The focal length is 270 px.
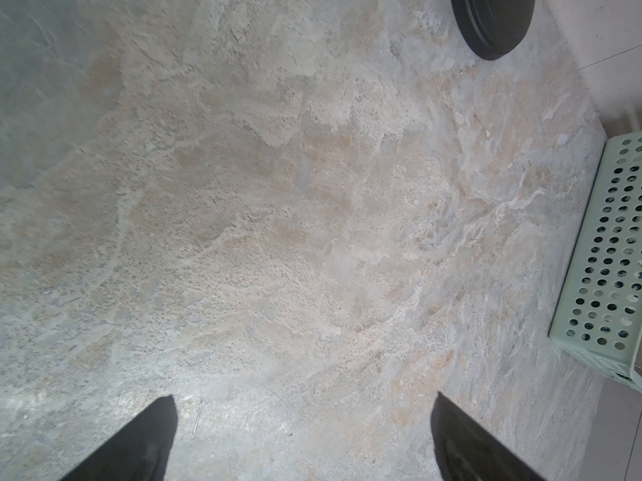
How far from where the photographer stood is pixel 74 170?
0.117 m

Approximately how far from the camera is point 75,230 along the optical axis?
0.388ft

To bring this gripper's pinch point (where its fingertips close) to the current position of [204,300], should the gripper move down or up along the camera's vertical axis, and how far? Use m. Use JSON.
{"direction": "up", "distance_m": 0.021}

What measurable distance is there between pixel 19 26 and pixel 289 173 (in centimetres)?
12.9

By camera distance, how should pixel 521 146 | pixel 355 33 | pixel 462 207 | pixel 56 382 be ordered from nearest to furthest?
pixel 56 382, pixel 355 33, pixel 462 207, pixel 521 146

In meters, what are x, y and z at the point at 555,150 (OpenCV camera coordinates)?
(0.294, -0.106, 0.358)

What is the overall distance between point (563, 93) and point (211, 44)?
41.8 cm

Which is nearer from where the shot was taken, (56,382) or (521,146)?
(56,382)

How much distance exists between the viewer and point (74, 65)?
0.115m

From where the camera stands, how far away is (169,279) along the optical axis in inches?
5.51

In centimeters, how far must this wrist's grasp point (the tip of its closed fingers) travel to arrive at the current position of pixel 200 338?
8.6

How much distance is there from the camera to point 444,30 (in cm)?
23.7

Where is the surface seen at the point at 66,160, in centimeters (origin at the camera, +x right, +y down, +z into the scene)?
(-11.4, -3.3, 11.5)

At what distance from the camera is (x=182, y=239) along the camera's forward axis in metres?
0.142

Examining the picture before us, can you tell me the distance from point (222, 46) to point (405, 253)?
188 mm

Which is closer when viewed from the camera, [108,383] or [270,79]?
[108,383]

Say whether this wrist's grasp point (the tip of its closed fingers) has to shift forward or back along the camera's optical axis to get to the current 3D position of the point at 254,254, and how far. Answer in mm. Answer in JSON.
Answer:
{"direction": "forward", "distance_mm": 70}

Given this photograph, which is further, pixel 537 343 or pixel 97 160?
pixel 537 343

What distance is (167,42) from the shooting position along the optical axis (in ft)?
0.436

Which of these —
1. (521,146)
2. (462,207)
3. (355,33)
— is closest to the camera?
(355,33)

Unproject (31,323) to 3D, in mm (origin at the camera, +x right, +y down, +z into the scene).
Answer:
(-129, 34, 112)

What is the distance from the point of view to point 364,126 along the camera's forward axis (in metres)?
0.201

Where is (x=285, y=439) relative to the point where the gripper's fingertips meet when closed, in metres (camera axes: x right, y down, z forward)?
(-0.020, 0.078, 0.091)

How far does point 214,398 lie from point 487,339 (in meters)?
0.298

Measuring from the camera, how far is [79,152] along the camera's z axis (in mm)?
117

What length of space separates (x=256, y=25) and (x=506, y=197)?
295mm

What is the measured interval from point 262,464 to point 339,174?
0.194m
